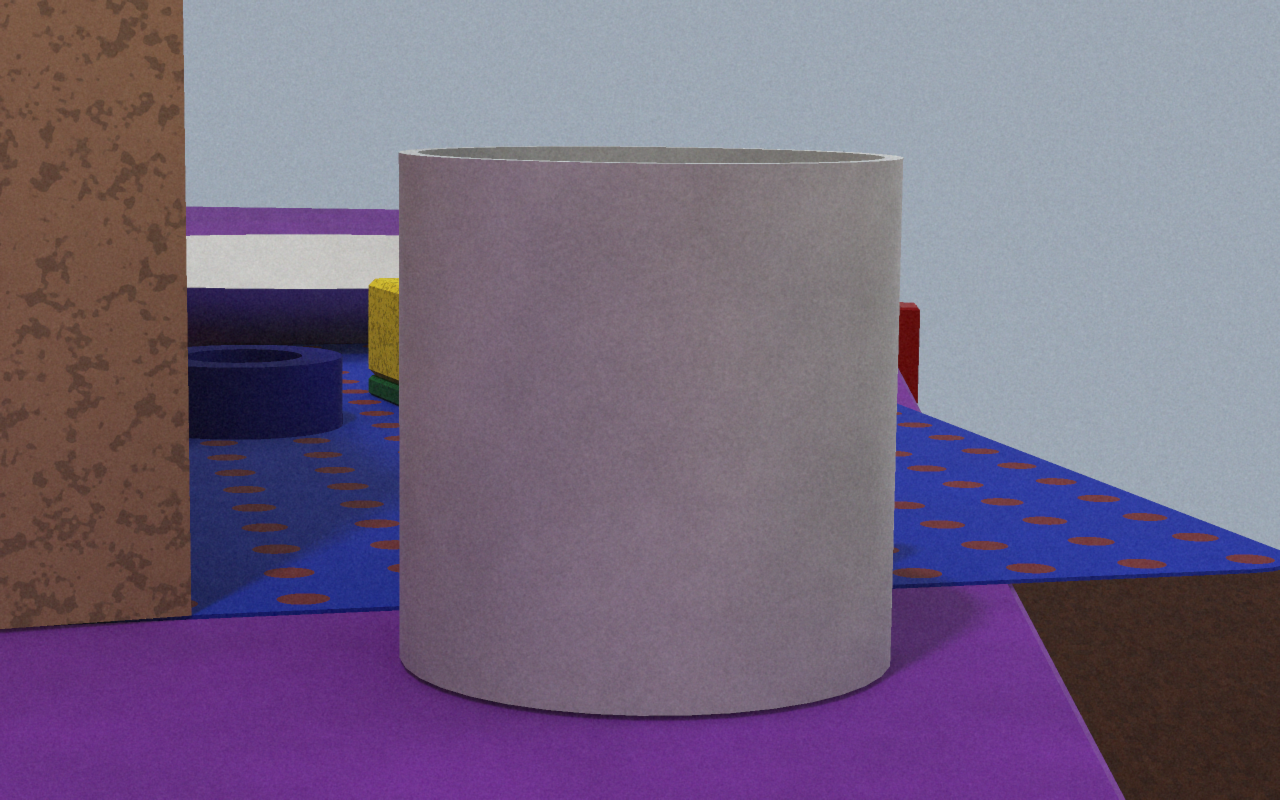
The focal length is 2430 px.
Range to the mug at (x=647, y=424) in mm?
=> 362 mm
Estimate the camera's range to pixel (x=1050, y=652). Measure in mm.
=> 4369 mm
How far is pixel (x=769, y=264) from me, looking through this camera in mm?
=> 363 mm
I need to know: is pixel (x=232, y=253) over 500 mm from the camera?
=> yes
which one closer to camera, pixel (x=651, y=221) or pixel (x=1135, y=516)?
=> pixel (x=651, y=221)
